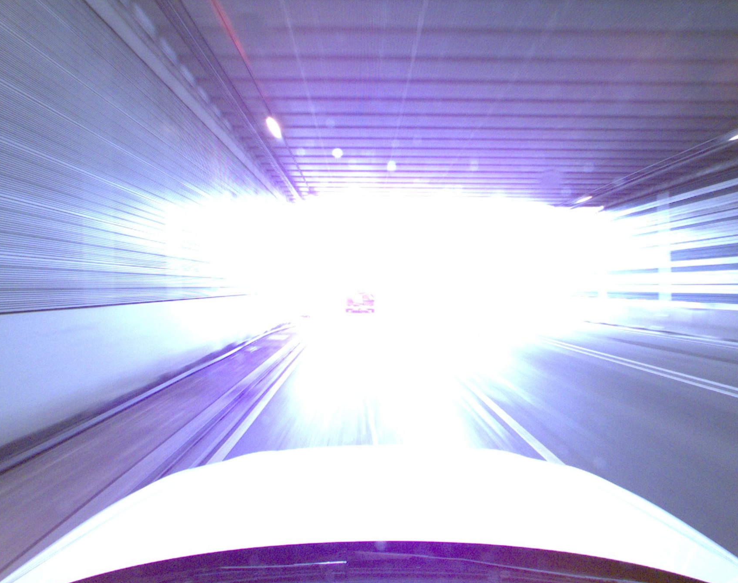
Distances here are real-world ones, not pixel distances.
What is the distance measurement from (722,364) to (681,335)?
5585 mm

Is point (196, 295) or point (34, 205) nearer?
point (34, 205)

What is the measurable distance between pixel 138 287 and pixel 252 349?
4346mm

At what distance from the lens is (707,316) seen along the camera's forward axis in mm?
12126

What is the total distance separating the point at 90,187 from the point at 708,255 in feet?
54.7

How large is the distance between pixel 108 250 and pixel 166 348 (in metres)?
2.00

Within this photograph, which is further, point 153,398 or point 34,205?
point 153,398

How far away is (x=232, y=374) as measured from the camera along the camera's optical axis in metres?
7.27

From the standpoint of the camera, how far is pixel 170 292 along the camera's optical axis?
22.7 ft

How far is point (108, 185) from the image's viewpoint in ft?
17.3

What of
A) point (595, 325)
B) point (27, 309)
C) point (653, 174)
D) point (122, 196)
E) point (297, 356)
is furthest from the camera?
point (595, 325)

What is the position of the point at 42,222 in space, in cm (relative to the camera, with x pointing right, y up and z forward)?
(-325, 68, 415)

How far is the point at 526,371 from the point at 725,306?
32.8 feet

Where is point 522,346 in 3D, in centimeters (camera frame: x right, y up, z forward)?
(384, -135, 1057)

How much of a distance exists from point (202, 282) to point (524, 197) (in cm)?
1451

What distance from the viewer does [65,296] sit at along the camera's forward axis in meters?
4.49

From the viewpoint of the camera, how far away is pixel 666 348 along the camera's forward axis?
980 centimetres

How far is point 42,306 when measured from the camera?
4145 mm

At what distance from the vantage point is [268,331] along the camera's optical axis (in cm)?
1386

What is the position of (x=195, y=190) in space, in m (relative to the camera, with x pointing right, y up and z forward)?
(-3.35, 1.92, 8.06)

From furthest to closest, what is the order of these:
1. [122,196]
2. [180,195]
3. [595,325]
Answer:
[595,325] → [180,195] → [122,196]

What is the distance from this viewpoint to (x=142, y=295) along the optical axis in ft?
19.7

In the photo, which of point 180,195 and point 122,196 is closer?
point 122,196
